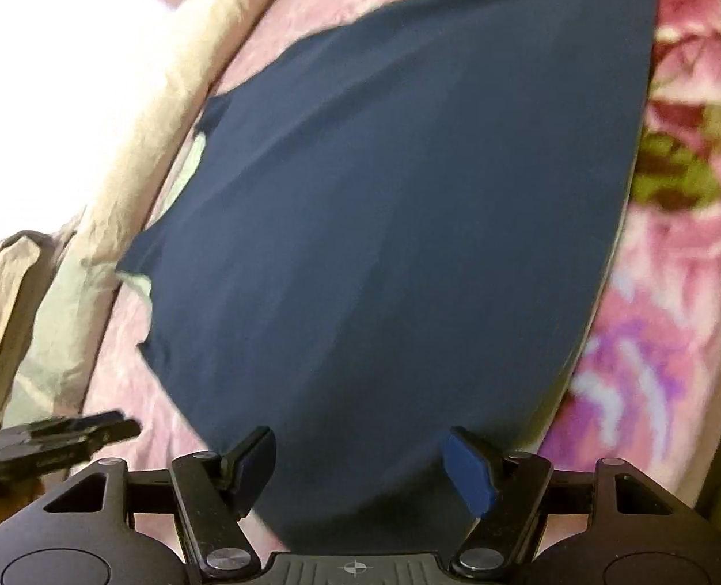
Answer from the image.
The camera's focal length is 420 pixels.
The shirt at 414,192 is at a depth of 23.2 cm.
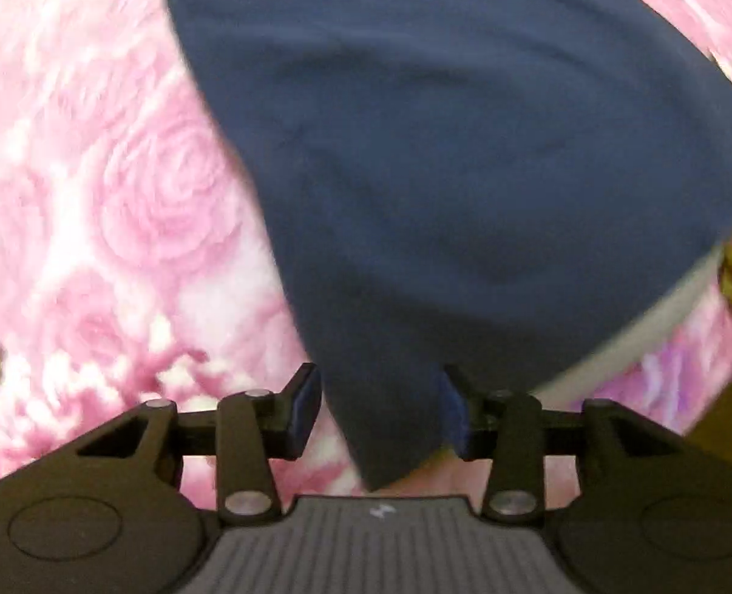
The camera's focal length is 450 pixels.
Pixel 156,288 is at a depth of 19.7 cm.
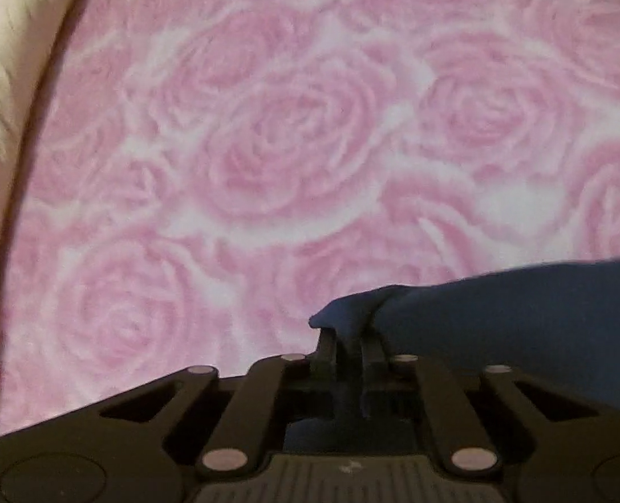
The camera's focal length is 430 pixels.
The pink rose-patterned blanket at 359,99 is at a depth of 24.0 cm.
